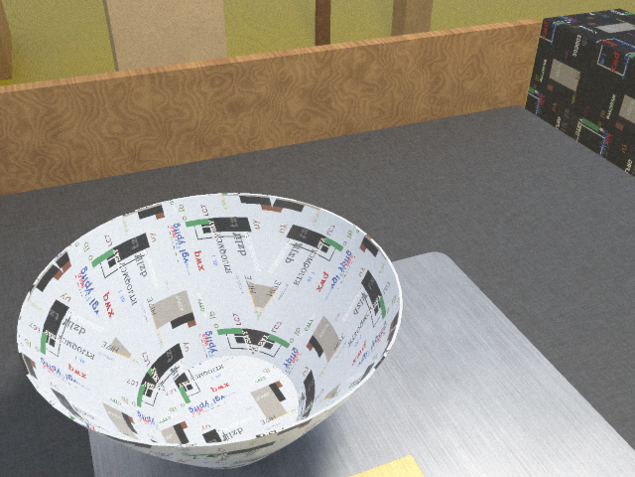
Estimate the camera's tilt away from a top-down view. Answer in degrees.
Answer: 55
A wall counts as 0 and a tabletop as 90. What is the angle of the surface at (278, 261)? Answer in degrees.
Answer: 30
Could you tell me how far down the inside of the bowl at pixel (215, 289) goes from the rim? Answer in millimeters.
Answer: 114
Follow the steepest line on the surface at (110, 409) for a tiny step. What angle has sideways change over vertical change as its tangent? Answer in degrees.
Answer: 32
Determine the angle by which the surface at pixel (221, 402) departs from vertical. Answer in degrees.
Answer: 90
